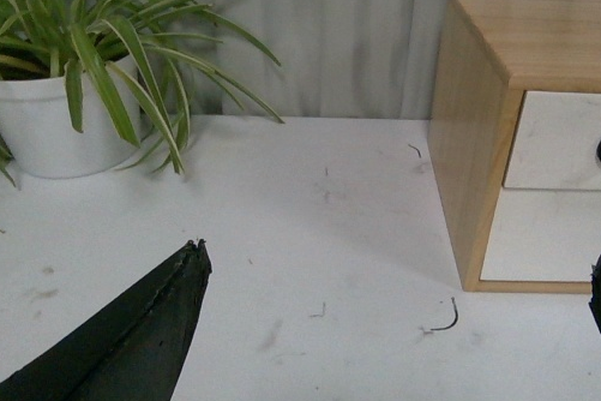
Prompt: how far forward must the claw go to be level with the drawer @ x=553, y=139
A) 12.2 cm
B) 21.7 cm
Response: B) 21.7 cm

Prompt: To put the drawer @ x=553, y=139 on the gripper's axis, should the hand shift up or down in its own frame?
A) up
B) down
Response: B) down

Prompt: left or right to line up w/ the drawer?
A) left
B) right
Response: B) right

